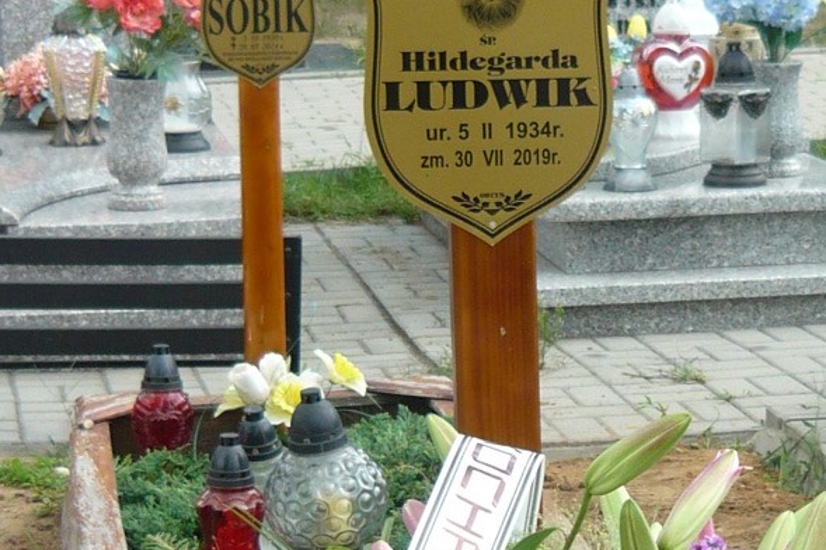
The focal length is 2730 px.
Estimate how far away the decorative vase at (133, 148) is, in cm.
660.0
